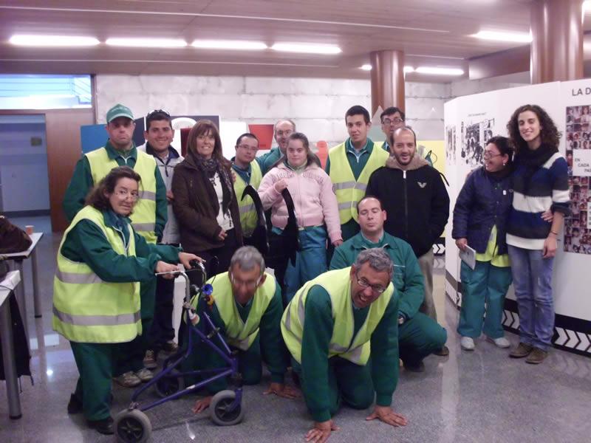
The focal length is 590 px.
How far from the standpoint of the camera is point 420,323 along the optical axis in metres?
3.43

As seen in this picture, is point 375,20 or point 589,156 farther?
point 375,20

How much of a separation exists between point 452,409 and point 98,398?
1765mm

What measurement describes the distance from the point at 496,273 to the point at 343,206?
1.12 m

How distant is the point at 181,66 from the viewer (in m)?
9.95

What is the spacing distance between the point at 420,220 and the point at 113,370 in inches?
79.4

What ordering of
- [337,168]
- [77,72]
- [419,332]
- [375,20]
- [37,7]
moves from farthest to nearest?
[77,72] → [375,20] → [37,7] → [337,168] → [419,332]

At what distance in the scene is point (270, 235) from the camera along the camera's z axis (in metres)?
3.86

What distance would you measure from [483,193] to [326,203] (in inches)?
41.1

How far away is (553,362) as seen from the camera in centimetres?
373

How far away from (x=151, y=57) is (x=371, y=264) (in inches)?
291

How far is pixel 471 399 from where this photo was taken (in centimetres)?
318

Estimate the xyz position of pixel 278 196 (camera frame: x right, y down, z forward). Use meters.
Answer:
(-0.11, -0.16, 3.79)

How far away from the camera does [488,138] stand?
14.2 feet

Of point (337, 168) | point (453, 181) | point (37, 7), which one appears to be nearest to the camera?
point (337, 168)

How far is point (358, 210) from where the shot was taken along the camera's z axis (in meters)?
3.40

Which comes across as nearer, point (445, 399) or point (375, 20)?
point (445, 399)

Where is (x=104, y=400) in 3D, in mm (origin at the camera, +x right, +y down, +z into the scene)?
(-913, 857, 2842)

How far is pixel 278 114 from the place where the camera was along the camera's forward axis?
11.9 meters

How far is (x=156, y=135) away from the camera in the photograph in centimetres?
380

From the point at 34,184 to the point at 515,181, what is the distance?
41.3 ft

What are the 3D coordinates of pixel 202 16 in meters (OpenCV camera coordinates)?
(-1.01, -2.24, 6.50)
